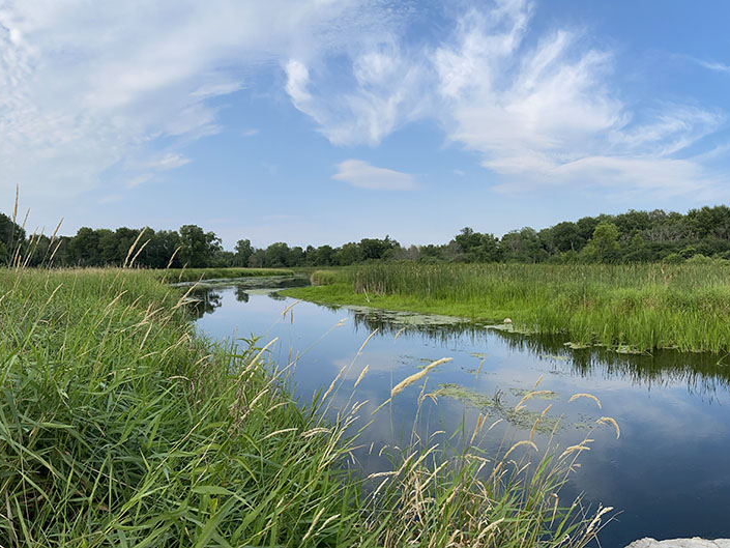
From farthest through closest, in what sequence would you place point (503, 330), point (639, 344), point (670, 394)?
point (503, 330)
point (639, 344)
point (670, 394)

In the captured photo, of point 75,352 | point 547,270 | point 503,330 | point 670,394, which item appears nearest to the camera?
point 75,352

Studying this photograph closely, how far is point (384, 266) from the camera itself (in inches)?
773

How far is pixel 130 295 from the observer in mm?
9891

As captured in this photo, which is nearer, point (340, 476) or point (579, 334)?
point (340, 476)

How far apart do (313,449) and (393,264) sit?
1760 centimetres

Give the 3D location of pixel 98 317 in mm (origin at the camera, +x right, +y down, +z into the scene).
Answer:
(-1907, 312, 3383)

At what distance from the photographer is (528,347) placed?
29.2 feet

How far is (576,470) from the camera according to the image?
13.0ft

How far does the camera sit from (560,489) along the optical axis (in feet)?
11.9

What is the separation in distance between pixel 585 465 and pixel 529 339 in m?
5.85

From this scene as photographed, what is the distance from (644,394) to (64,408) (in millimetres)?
6452

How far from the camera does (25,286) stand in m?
4.92

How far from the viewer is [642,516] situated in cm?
339

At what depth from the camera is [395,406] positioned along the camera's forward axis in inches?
217

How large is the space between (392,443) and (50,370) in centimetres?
293

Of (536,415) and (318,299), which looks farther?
(318,299)

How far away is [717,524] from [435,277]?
1366 cm

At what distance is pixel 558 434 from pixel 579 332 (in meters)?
5.34

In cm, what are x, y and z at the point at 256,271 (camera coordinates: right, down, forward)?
(-1249, -22, 5445)

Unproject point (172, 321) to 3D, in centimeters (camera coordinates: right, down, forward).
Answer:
(-350, 87, 860)

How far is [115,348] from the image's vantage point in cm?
293

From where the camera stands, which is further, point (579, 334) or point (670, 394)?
point (579, 334)
